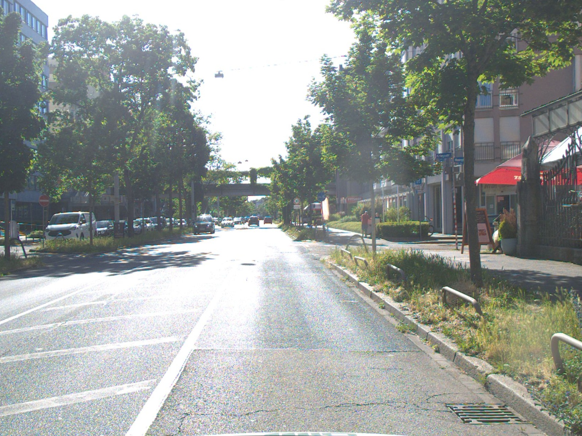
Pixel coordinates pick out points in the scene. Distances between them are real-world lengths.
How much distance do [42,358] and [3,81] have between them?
15.9m

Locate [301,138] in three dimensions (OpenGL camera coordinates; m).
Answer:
(0.75, 5.23, -40.60)

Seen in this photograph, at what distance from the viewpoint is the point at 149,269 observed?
17.4 metres

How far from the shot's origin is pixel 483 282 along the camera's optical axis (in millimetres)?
8971

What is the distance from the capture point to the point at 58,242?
3018 cm

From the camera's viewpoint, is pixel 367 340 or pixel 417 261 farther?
pixel 417 261

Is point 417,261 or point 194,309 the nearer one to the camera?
point 194,309

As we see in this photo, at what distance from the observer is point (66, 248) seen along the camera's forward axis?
94.9 feet

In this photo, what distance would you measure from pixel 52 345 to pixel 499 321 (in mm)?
5173

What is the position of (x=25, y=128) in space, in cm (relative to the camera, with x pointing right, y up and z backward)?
(-878, 282, -1924)

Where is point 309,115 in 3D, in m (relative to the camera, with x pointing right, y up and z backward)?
(1.28, 6.82, -41.02)

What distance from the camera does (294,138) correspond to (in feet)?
133

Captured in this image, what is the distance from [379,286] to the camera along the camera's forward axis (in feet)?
38.7

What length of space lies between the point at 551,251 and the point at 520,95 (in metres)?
20.7

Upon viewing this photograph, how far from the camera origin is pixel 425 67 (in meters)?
8.87

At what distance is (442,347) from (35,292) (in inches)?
374

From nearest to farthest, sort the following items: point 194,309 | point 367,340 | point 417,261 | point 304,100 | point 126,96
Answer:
point 367,340
point 194,309
point 417,261
point 304,100
point 126,96

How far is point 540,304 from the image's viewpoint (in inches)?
313

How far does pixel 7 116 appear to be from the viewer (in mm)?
19144

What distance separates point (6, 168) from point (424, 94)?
1531 centimetres

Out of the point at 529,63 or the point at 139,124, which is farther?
the point at 139,124

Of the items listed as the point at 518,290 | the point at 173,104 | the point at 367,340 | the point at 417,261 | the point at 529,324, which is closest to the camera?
the point at 529,324

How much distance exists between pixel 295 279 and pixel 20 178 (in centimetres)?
1099
